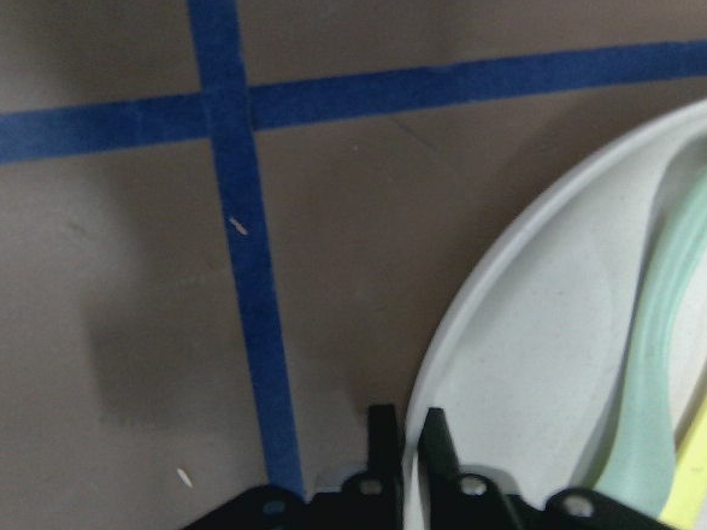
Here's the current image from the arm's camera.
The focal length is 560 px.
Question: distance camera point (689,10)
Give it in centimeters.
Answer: It's 15.7 centimeters away.

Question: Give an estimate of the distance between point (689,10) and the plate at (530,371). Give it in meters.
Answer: About 0.115 meters.

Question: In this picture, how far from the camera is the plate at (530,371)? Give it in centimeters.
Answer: It's about 17.7 centimeters away.

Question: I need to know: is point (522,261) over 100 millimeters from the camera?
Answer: Yep.

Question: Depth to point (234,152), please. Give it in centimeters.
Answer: About 13.4 centimeters.

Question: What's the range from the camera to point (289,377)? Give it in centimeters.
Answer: I'd estimate 16.0 centimeters.

